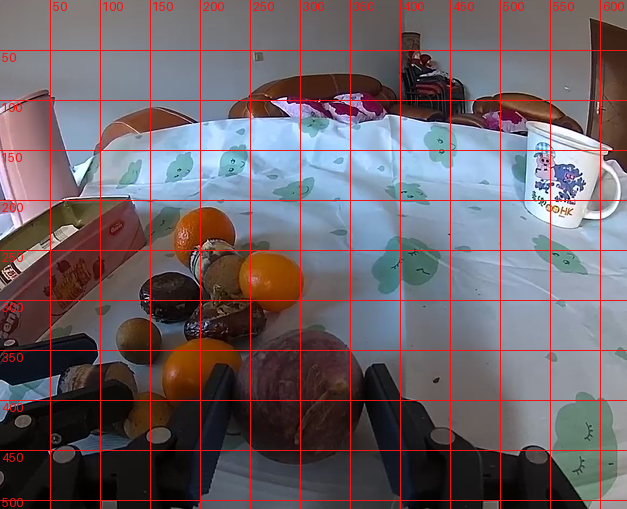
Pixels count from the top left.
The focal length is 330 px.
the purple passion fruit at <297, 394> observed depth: 92 millimetres
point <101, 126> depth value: 1965 millimetres
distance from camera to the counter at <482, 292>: 196 millimetres
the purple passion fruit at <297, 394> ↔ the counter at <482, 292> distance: 157 millimetres
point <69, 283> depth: 208 millimetres
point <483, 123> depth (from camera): 2925 millimetres
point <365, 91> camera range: 3241 millimetres
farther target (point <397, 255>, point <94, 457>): point <397, 255>
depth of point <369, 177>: 393 millimetres
